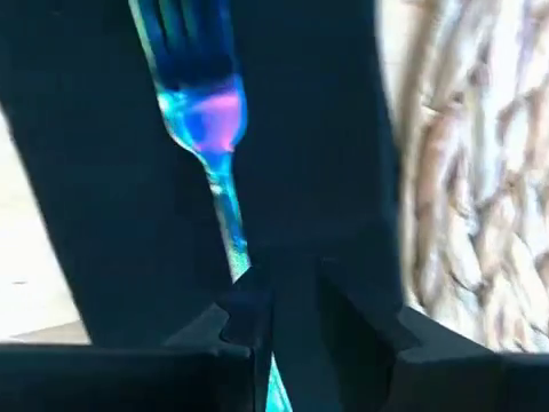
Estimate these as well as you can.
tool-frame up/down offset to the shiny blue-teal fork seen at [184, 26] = Up by 6.8cm
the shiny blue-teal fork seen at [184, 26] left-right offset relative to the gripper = Left by 2.8cm
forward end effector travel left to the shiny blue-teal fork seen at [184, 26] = 1.6cm
